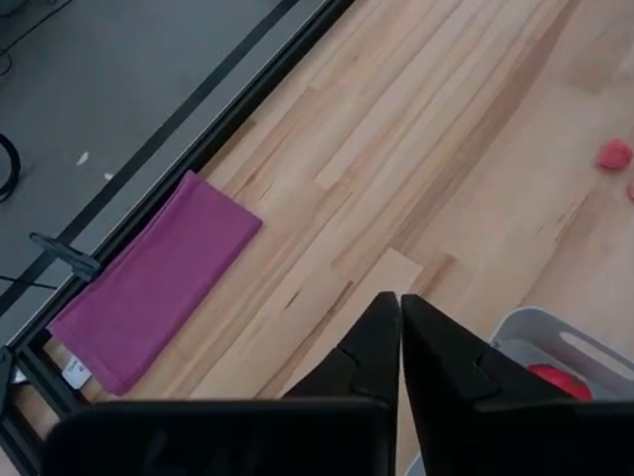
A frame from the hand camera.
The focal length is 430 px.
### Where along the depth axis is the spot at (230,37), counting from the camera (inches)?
75.4 inches.

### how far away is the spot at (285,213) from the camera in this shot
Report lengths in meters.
0.480 meters.

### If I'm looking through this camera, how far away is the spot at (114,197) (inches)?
67.7 inches.

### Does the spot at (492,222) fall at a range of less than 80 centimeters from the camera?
Yes.

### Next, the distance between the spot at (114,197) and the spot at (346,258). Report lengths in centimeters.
151.9 centimeters.

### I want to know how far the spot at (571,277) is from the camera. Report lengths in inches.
14.8 inches.

